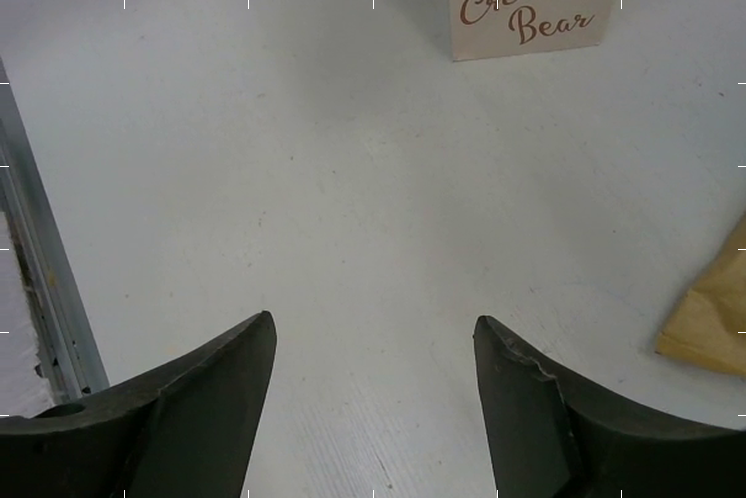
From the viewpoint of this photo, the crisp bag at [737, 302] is 272 millimetres away.
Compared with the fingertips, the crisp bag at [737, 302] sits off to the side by 202 millimetres to the right.
